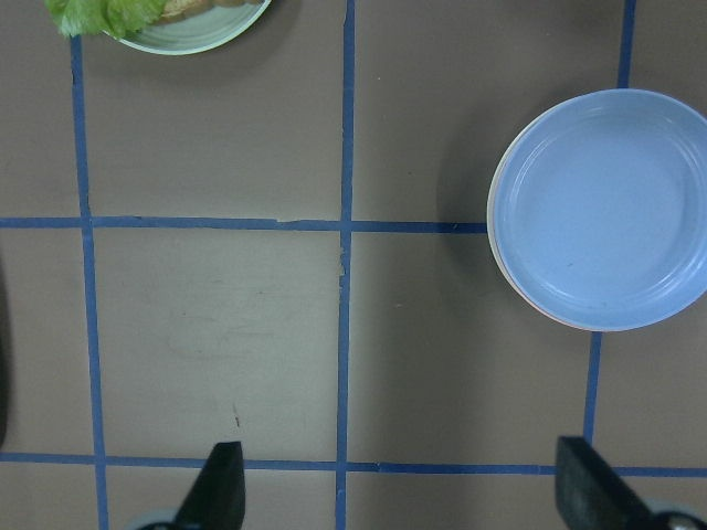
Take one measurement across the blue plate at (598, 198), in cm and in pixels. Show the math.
True span ≈ 20.2 cm
Opposite edges: (597, 93), (597, 329)
Span in the image = 329 − 93 = 236 px
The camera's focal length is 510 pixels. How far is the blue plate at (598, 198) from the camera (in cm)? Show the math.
Distance from the camera = focal length × true span ÷ span in the image = 510 × 20.2 ÷ 236 = 43.7 cm
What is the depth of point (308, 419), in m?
0.505
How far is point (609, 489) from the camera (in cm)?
11.7
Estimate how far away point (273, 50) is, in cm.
45.3
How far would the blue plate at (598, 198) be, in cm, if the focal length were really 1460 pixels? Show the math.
Distance from the camera = focal length × true span ÷ span in the image = 1460 × 20.2 ÷ 236 = 125.0 cm
